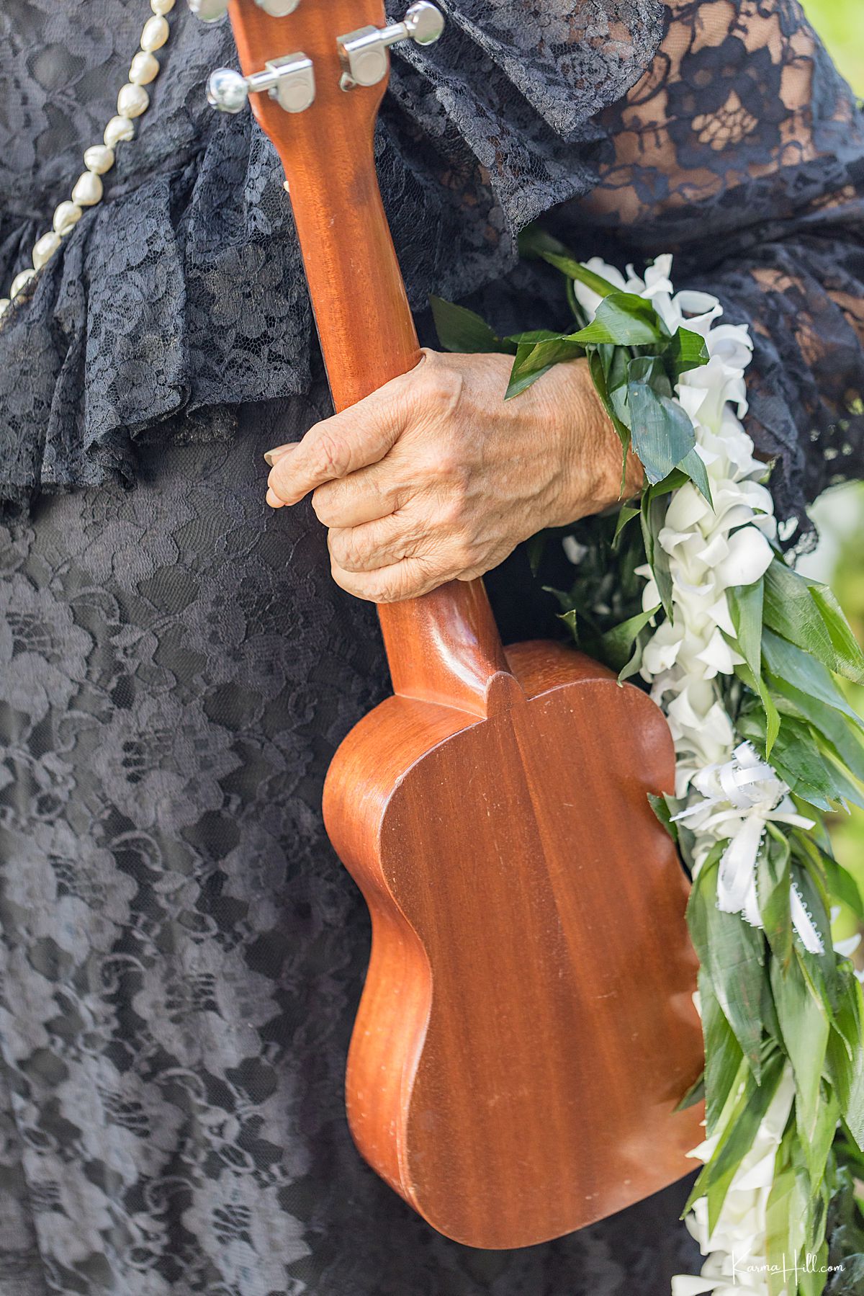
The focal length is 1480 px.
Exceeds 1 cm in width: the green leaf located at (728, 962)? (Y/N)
Y.
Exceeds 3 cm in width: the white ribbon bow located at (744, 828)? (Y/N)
Y.
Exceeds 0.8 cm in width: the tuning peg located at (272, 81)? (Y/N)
Y.
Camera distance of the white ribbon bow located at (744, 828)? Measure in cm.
65.4 cm.
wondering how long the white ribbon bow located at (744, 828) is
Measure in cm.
9.1 cm.
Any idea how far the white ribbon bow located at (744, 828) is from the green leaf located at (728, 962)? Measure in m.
0.059 m.
